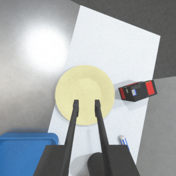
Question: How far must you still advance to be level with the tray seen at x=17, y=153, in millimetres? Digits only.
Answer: 85

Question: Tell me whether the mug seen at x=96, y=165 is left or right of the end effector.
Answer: right

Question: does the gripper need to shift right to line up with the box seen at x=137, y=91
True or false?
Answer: true

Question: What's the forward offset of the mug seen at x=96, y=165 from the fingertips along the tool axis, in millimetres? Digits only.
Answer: 66

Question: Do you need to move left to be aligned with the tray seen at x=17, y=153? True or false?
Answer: true

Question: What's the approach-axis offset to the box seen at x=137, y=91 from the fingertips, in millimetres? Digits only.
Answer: 140

